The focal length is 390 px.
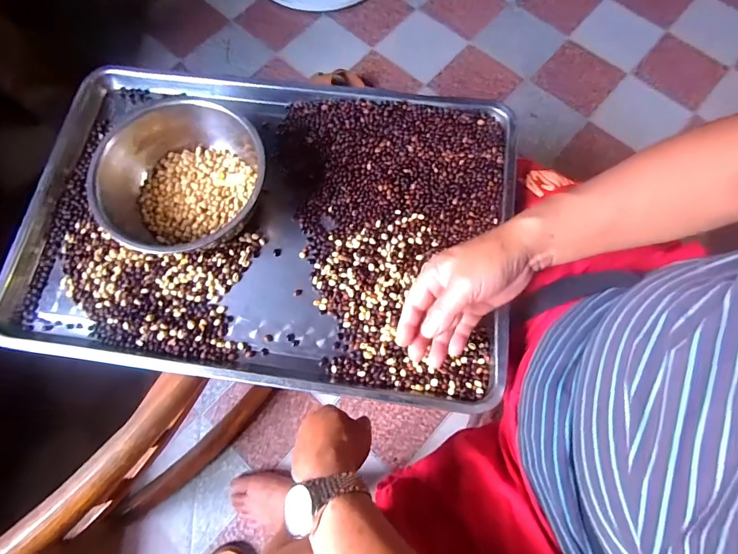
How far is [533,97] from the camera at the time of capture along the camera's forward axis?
1001 mm

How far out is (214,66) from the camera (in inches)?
44.48

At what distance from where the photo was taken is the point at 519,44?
42.62 inches

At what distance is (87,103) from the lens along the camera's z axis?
0.540 meters

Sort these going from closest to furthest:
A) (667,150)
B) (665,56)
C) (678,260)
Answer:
(667,150)
(678,260)
(665,56)

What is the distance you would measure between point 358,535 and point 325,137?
0.443 meters

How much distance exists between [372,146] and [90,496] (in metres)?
0.514

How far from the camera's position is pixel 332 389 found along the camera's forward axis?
41.8 cm

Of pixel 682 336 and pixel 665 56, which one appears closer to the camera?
pixel 682 336

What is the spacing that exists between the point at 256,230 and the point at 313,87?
0.215 m

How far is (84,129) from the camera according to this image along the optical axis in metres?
0.548

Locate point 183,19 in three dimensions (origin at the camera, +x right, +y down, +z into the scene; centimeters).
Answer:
(-55.4, -76.9, 116.5)

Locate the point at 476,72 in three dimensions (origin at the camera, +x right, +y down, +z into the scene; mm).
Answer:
(294, -558, 1065)

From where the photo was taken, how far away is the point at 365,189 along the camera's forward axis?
0.500m

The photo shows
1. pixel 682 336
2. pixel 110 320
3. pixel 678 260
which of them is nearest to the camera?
pixel 682 336

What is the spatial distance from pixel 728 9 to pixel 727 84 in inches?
9.37

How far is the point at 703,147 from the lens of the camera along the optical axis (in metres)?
0.323

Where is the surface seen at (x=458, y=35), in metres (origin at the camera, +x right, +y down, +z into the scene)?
(0.255, -0.691, 1.115)

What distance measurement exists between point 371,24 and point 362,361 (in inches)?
41.58

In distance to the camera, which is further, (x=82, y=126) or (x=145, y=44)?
(x=145, y=44)

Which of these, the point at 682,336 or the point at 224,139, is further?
the point at 224,139

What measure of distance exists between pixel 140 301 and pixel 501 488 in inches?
17.40

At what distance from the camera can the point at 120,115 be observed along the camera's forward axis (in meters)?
0.556
